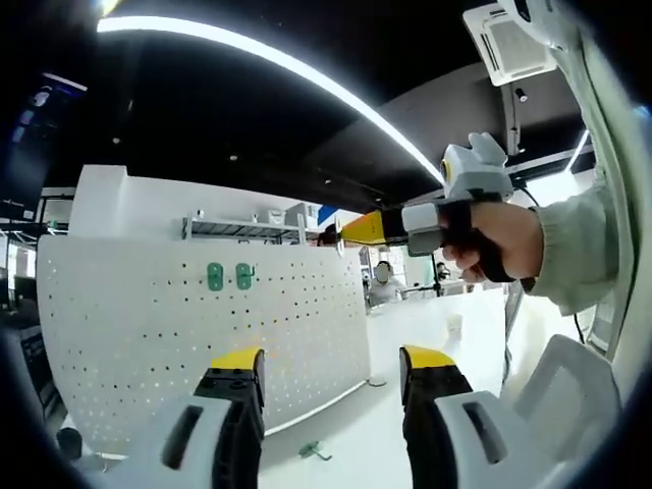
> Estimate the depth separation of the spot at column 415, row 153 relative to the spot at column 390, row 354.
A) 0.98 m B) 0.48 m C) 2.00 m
C) 2.00 m
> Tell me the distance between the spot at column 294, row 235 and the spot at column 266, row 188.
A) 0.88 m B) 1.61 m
A) 0.88 m
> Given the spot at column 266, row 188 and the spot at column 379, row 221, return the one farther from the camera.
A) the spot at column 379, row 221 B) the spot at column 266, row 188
B) the spot at column 266, row 188
